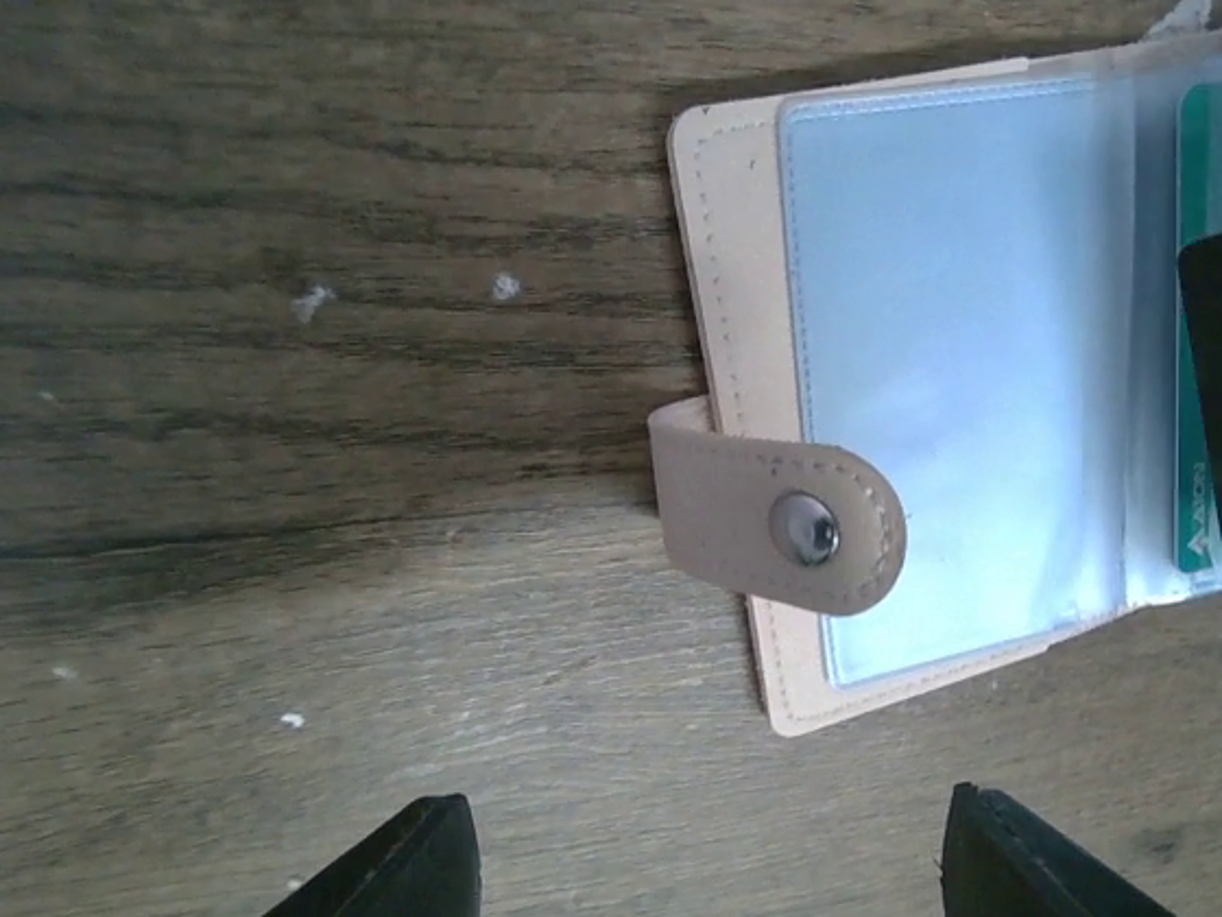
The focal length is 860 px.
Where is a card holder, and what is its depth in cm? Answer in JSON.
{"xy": [825, 372], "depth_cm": 13.6}
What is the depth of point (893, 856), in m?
0.18
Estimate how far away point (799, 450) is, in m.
0.10
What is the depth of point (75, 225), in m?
0.11
